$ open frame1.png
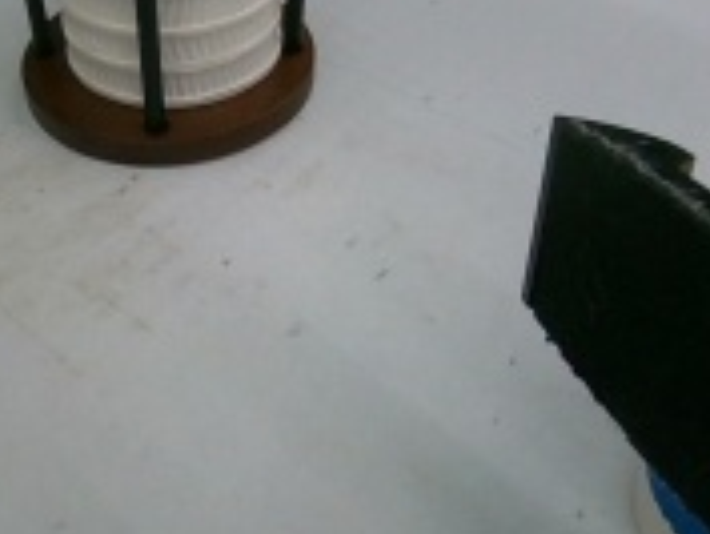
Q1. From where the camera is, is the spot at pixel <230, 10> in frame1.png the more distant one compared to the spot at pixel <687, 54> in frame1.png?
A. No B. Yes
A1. A

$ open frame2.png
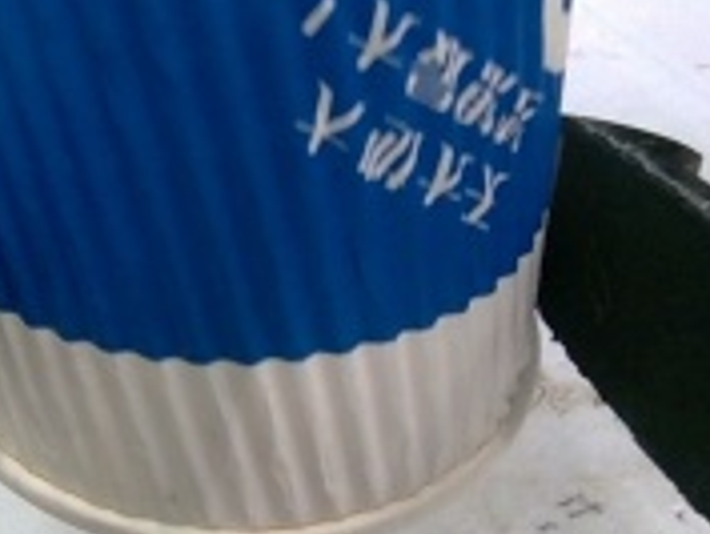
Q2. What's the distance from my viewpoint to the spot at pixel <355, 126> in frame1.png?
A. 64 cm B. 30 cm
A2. B

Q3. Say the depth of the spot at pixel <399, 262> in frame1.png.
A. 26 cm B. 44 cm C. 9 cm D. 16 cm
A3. A

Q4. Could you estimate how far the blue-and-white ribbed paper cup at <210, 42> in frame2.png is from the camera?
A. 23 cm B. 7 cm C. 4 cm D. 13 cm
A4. B

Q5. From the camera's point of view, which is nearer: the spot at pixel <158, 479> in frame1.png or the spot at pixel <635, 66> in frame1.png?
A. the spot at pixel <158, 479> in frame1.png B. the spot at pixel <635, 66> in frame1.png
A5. A

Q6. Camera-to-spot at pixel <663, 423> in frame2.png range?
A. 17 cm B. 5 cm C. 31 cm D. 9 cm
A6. D

